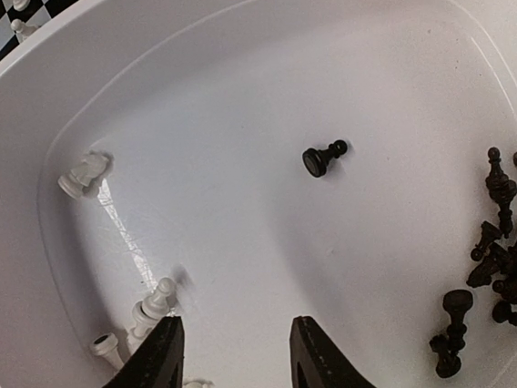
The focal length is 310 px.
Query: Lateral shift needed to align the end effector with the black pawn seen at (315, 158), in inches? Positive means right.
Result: 1.6
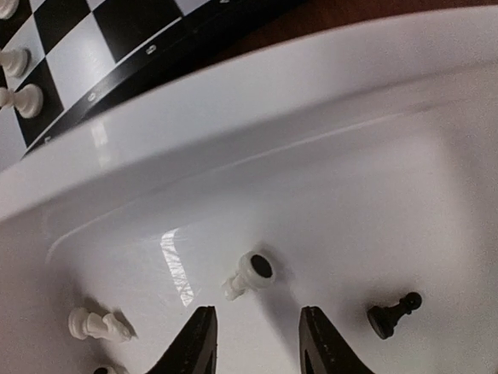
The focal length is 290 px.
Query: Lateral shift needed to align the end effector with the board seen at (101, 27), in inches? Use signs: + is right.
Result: -2.6
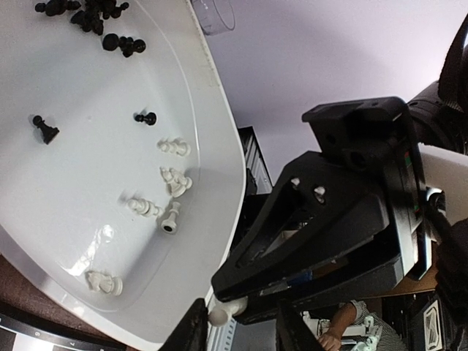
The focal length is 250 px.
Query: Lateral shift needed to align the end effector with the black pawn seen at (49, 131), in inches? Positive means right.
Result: -5.9
